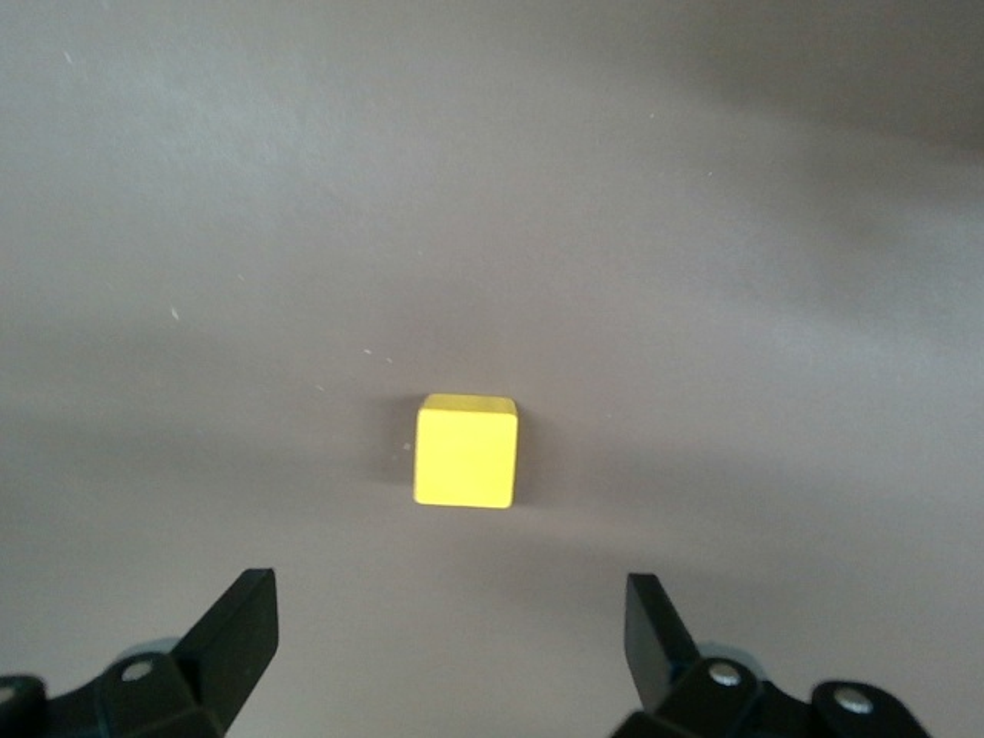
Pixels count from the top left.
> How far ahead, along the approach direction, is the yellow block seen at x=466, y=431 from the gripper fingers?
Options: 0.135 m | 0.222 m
0.135 m
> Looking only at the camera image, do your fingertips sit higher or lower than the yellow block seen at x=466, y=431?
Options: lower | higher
lower
